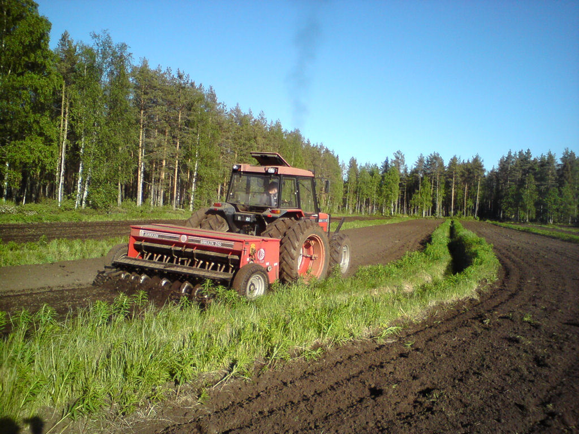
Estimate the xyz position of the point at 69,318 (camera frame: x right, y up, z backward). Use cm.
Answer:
(-300, -138, -532)

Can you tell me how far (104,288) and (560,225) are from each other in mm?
73771

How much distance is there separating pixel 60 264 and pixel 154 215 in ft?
63.6

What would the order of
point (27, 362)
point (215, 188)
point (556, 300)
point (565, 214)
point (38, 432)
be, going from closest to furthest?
1. point (38, 432)
2. point (27, 362)
3. point (556, 300)
4. point (215, 188)
5. point (565, 214)

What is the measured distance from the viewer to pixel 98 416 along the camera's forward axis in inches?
122

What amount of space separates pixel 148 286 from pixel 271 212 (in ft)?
8.66

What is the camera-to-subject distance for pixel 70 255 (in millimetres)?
11188

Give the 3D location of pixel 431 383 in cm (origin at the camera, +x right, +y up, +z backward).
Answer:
(142, -167, -390)

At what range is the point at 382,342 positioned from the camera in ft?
17.1

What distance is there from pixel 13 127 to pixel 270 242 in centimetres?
2221

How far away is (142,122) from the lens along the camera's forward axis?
3353 centimetres

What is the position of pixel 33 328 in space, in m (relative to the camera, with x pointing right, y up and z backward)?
(-3.16, -1.38, -4.81)

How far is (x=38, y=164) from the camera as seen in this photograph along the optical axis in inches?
892

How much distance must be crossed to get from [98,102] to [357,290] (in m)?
25.4

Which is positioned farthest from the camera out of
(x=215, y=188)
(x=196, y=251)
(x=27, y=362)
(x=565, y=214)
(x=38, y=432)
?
(x=565, y=214)

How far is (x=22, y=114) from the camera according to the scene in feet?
70.2

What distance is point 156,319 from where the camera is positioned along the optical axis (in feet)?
16.3

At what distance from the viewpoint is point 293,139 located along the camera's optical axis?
6088 centimetres

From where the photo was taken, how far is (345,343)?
5.08 metres

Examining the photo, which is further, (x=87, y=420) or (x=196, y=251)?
(x=196, y=251)

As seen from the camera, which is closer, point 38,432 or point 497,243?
point 38,432

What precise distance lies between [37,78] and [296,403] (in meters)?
24.8

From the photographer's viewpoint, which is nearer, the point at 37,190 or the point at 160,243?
the point at 160,243
